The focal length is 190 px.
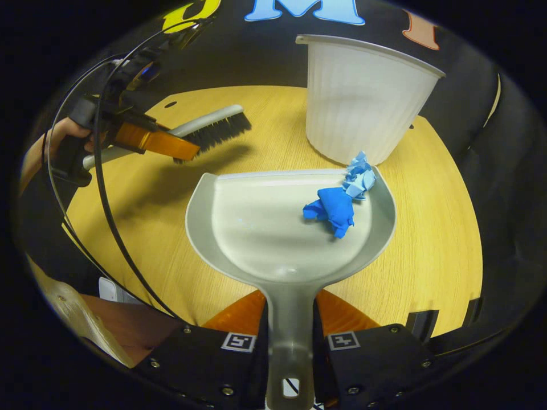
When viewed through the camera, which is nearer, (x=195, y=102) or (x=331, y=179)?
(x=331, y=179)

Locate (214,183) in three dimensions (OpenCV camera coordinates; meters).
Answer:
(-0.069, -0.028, 0.203)

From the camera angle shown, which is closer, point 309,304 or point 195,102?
point 309,304

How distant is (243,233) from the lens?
174 mm

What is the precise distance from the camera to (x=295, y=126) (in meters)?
0.36

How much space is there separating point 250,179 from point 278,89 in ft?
1.62

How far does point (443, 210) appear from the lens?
0.764ft

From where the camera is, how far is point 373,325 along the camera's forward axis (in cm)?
6.9

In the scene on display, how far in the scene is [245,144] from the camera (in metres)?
0.33

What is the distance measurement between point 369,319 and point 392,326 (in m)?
0.02

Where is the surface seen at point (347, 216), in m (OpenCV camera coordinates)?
(0.064, 0.011, 0.148)

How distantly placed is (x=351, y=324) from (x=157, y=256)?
0.27 m

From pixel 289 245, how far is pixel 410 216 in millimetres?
220

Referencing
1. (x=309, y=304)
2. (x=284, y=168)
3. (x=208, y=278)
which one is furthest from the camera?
(x=284, y=168)

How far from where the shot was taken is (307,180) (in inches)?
7.53

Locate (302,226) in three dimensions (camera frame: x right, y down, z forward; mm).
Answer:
(27, 23, 171)

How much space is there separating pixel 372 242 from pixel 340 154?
17.3cm

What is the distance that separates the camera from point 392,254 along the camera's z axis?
20.8 centimetres

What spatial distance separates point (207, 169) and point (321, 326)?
0.31 meters

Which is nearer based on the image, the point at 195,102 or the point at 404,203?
the point at 404,203

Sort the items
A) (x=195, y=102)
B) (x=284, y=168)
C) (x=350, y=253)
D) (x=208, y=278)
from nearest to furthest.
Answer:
1. (x=350, y=253)
2. (x=208, y=278)
3. (x=284, y=168)
4. (x=195, y=102)

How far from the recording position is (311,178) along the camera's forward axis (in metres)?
0.19

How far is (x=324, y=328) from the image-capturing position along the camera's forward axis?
75mm
